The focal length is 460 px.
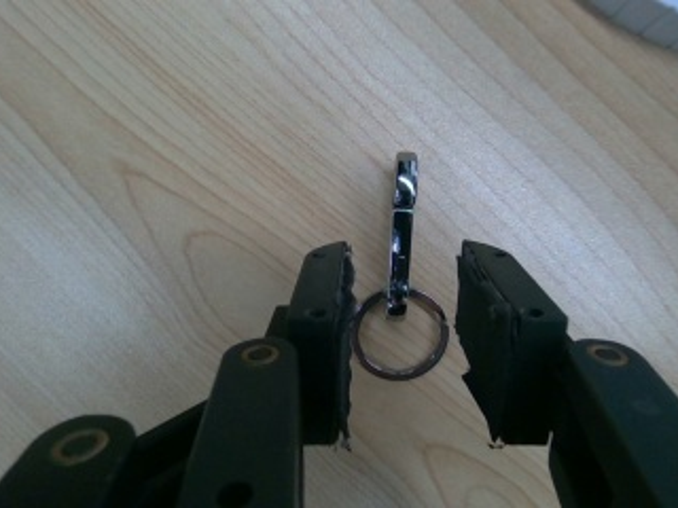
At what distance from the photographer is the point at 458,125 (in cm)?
14.2

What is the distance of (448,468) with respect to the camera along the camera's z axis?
0.469 feet

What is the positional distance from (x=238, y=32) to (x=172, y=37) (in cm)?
2.0

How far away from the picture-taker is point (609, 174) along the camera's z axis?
141mm

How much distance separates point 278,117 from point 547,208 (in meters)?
0.089

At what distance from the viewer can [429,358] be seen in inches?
5.57

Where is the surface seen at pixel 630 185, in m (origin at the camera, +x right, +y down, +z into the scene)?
(0.093, -0.022, 0.141)

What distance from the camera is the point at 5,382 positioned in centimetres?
14.8

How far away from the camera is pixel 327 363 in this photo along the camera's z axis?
0.248 feet

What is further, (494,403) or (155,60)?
(155,60)

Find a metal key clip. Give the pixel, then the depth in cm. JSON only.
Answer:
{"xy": [401, 278], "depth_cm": 13.0}

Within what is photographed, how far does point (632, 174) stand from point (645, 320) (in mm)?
47

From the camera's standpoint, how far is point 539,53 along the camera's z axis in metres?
0.141

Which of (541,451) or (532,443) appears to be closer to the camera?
(532,443)

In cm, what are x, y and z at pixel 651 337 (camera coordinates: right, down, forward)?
(10.0, 2.7, 14.1)

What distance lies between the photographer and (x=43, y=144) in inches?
5.80
